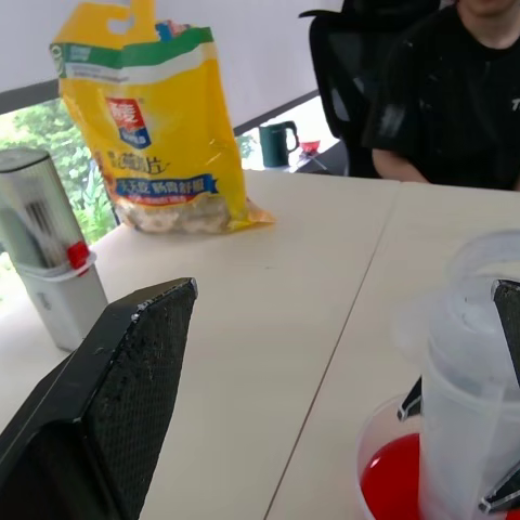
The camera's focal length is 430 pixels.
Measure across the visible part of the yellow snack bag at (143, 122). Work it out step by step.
Physical size ~ 18.5 cm
Opposite edges: (86, 141), (223, 96)
Apparent size = sqrt((223 - 86)**2 + (141 - 96)**2) = 144 px
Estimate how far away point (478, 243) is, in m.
0.123
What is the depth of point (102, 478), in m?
0.061
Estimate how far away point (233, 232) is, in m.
0.594
